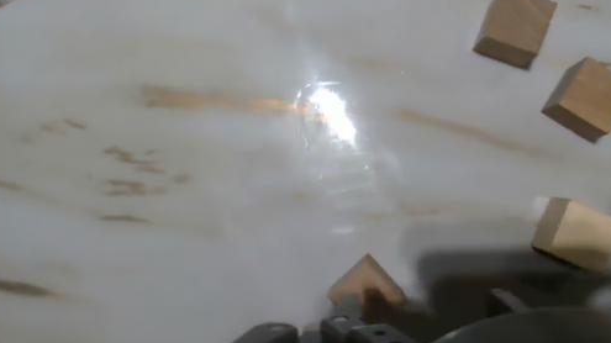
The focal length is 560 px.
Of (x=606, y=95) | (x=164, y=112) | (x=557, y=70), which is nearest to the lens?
(x=606, y=95)

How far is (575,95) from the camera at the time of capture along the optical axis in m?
0.282

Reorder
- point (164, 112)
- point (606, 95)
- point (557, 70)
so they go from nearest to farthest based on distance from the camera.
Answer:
point (606, 95)
point (557, 70)
point (164, 112)

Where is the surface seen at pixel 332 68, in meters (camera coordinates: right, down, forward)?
(0.016, -0.060, 0.326)

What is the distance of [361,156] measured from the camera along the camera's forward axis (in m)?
0.322

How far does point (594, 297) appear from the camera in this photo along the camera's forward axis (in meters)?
0.304

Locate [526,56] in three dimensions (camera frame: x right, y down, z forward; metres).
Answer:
(0.117, -0.061, 0.292)

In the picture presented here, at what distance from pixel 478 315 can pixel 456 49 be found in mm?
151

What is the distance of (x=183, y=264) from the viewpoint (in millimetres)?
330

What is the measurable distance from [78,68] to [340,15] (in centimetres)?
16.0

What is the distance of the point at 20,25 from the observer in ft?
1.141

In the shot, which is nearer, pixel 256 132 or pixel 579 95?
pixel 579 95

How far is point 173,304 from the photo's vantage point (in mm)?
330

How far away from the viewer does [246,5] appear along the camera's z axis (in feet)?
1.093

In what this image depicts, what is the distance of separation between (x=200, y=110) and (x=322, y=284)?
12.5 cm

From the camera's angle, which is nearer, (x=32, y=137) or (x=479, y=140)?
(x=479, y=140)

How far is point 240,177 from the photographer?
0.329 metres

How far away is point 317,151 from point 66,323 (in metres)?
0.180

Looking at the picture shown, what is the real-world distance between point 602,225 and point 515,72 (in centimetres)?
9.6

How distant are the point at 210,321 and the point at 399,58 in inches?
7.39

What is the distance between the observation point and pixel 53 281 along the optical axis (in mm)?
338

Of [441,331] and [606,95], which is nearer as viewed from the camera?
[606,95]

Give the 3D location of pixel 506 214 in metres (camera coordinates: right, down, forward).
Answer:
(0.114, 0.024, 0.311)
